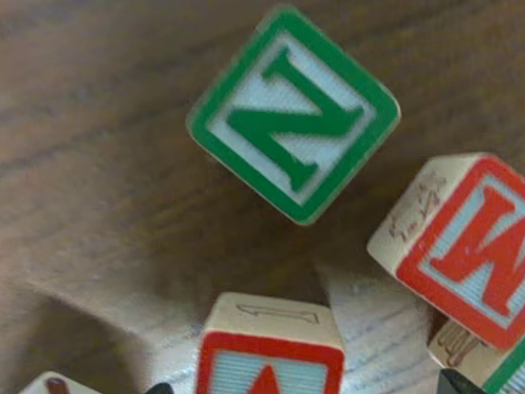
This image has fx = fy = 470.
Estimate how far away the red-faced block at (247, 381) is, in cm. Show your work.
Real span ≈ 2.8 cm
Endpoints: (198, 375), (338, 392)
Apparent span = √((338 − 198)² + (392 − 375)²) = 141 px
Distance from the camera = focal length × real span ÷ apparent span = 470 × 2.8 ÷ 141 = 9.3 cm
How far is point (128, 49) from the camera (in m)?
0.112
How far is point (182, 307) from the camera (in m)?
0.122
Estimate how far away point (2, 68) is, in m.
0.112
